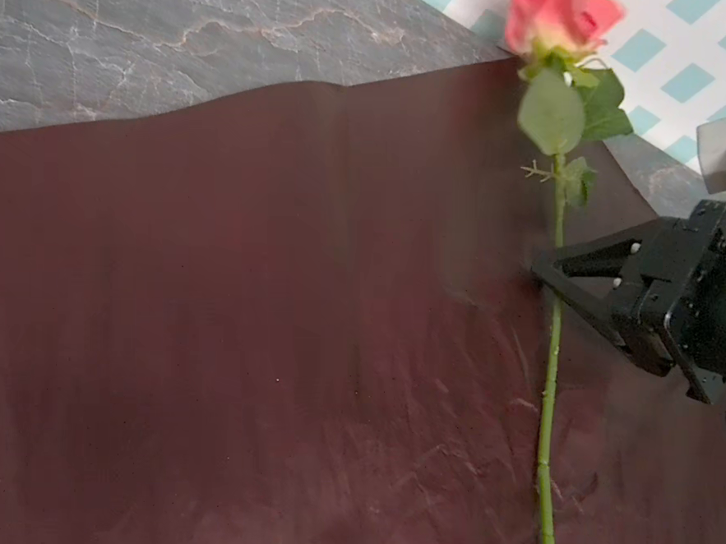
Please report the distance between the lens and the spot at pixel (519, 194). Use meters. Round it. 0.43
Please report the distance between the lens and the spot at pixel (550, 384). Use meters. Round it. 0.36
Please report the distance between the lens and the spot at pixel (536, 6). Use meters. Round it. 0.45
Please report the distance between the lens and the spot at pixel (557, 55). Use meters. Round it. 0.44
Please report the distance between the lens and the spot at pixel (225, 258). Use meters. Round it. 0.27
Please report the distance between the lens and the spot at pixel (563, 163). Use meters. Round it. 0.45
